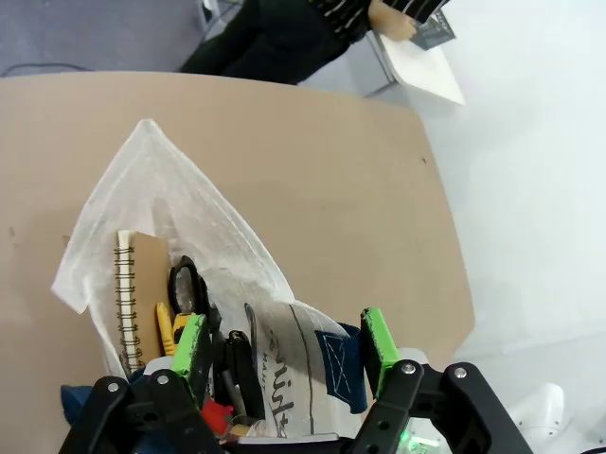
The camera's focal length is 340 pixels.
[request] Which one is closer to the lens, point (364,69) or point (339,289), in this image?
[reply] point (339,289)
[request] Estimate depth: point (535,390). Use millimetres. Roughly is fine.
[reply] around 649 mm
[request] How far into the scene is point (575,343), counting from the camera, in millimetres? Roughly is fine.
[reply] around 1079 mm
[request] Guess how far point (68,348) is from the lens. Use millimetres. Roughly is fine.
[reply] around 255 mm
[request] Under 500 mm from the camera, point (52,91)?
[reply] yes
